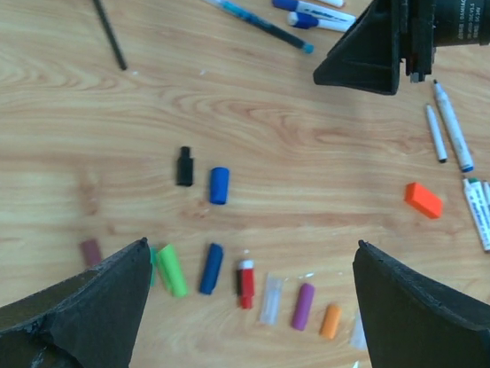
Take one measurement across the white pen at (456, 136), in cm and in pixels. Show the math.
Physical size ≈ 13.6 cm
Edges: (436, 80), (469, 171)
Size in the image = √((469 - 436)² + (171 - 80)²) = 97 px
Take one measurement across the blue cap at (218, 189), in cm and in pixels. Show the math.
Physical size ≈ 3.2 cm
Edges: (218, 204), (220, 168)
Size in the image = √((220 - 218)² + (204 - 168)²) = 36 px
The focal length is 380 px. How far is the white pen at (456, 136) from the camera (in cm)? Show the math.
Distance = focal length × physical size / size in the image = 380 × 13.6 / 97 = 53.3 cm
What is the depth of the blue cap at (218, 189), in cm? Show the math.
Distance = focal length × physical size / size in the image = 380 × 3.2 / 36 = 33.8 cm
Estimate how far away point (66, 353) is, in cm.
8.1
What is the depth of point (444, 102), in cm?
53.2
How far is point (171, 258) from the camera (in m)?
0.299
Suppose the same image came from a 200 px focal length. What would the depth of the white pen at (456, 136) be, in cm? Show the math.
Distance = focal length × physical size / size in the image = 200 × 13.6 / 97 = 28.0 cm
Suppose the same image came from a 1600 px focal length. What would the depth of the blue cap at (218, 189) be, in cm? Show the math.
Distance = focal length × physical size / size in the image = 1600 × 3.2 / 36 = 142.2 cm
